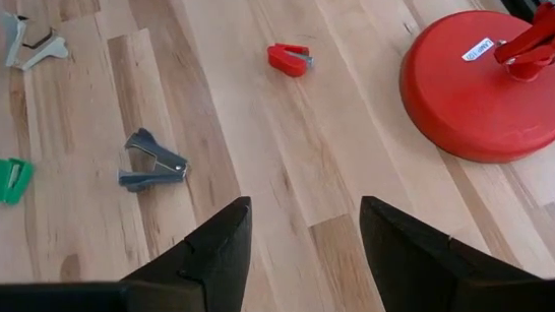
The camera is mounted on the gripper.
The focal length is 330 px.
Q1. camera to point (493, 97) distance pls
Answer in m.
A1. 0.281

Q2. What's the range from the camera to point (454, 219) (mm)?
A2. 276

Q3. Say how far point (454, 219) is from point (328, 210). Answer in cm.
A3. 10.6

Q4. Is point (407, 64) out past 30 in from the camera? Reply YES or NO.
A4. NO

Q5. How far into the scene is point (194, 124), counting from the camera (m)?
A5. 0.312

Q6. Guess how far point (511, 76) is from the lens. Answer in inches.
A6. 11.2

